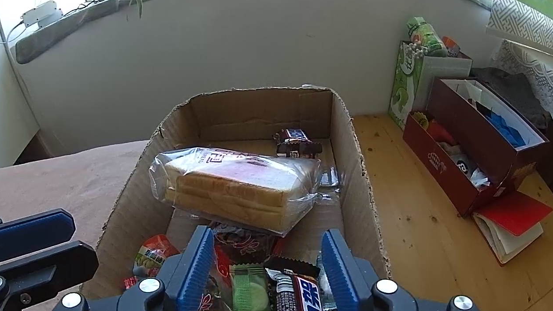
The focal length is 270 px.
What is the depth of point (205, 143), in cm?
31.6
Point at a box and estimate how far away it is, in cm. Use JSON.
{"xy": [413, 78], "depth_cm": 61.1}
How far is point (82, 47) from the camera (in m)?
0.562
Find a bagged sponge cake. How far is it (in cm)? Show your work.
Location: (257, 191)
Endpoints: (229, 221), (236, 151)
Apparent span = sqrt((236 - 229)**2 + (221 - 151)**2) = 70 px
Physical span ~ 4.8 cm
Distance from the camera = focal length * physical span / apparent span = 270 * 4.8 / 70 = 18.5 cm
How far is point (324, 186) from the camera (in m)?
0.244
